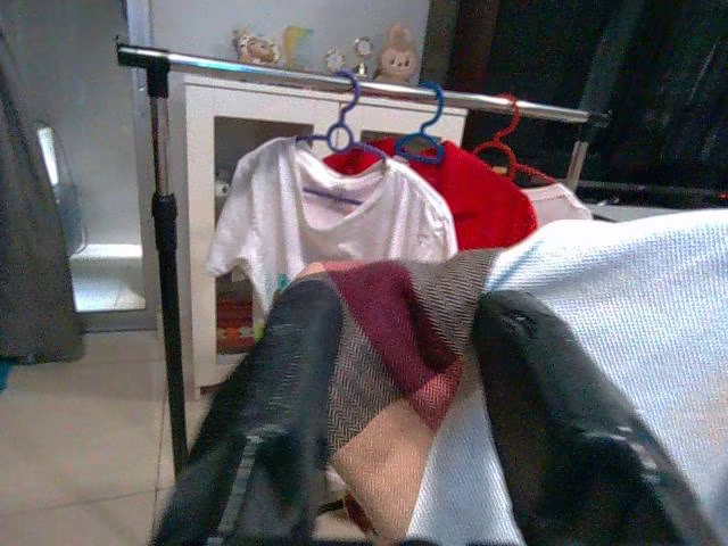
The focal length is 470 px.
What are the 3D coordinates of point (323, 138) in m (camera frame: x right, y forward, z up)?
(-0.062, 0.651, 0.192)

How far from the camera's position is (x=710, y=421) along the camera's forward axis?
0.107 m

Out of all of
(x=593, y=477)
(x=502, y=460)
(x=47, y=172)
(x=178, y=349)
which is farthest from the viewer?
(x=47, y=172)

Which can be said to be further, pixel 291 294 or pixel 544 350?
pixel 291 294

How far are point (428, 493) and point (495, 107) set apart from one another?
2.322ft

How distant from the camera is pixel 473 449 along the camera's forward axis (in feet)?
0.341

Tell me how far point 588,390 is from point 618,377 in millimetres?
47

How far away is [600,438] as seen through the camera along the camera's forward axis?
0.198 feet

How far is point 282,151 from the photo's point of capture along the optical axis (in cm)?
67.4

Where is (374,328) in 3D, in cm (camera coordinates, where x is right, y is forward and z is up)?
(0.2, 10.7, -1.2)

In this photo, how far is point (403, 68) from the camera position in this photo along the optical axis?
130.1 cm

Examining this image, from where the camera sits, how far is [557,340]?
0.075 meters

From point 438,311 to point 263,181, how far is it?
0.630m

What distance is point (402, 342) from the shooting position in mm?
106

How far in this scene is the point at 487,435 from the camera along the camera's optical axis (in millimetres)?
103

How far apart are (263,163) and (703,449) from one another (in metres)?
0.655

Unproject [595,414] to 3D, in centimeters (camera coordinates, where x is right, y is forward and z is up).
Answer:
(3.1, 6.3, -1.9)

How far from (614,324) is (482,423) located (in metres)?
0.037

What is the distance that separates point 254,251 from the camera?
0.718m

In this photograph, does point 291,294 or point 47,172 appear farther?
point 47,172

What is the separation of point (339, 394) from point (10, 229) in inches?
51.59

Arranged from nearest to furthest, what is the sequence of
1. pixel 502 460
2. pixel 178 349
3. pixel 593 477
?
1. pixel 593 477
2. pixel 502 460
3. pixel 178 349
